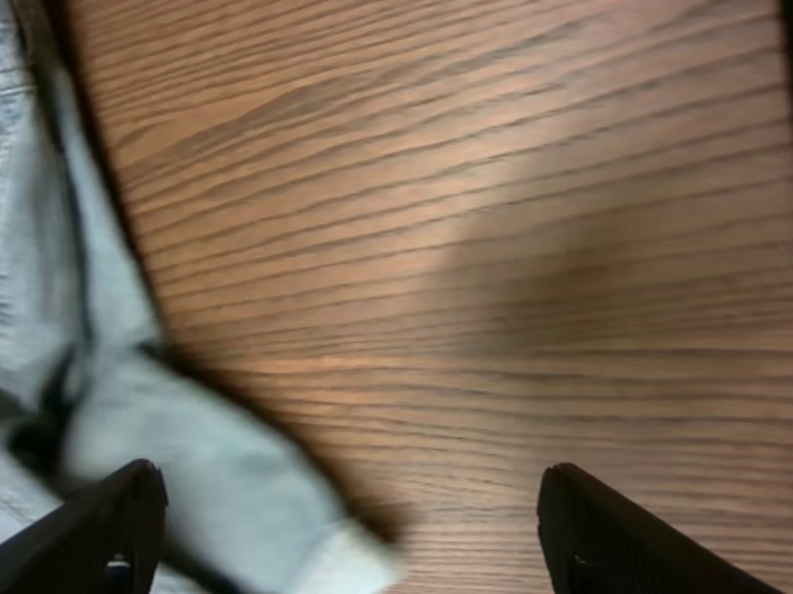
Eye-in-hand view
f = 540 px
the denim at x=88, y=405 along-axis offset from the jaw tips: 17.8 cm
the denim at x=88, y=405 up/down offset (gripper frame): down 11.3 cm
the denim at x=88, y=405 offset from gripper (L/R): left 15.1 cm
